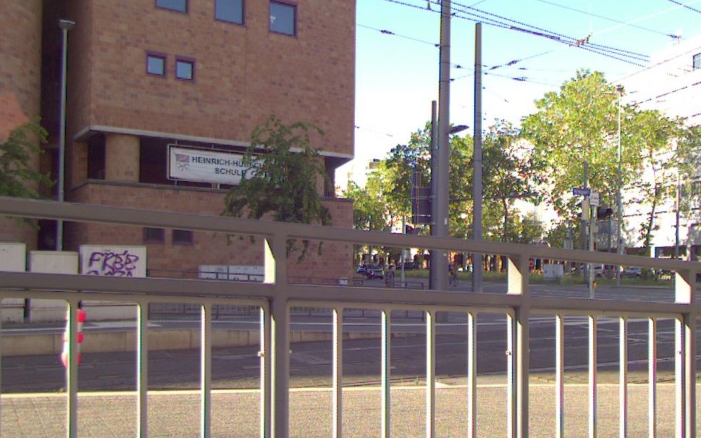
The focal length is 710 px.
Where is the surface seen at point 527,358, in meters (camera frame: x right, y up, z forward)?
(2.53, -1.90, 9.99)

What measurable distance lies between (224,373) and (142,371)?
1077mm

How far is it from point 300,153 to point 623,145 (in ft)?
139

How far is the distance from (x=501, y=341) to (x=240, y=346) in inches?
173

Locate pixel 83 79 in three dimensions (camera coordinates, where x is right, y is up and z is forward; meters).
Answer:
(-10.55, 5.28, 29.01)

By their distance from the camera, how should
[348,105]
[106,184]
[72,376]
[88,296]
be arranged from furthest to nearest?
[348,105], [106,184], [88,296], [72,376]

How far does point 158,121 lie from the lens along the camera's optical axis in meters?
30.0

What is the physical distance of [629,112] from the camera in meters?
66.2

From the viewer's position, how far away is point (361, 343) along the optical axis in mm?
11579

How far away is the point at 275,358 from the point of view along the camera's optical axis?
32.9ft

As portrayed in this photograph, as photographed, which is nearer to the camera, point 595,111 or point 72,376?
point 72,376

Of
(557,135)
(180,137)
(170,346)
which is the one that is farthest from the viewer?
(557,135)

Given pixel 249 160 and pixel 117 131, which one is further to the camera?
pixel 249 160

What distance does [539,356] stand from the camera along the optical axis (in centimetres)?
1019

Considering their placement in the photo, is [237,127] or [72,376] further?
[237,127]

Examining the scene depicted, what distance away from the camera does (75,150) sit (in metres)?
31.4

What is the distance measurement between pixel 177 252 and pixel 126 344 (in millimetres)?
19626

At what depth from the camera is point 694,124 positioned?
62049 millimetres

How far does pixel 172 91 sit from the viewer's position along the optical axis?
30346mm

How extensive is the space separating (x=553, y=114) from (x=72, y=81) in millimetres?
51249

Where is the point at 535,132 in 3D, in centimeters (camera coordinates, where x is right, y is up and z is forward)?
(1611, 726, 6186)

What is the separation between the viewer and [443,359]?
979cm

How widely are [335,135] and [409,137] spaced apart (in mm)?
35928
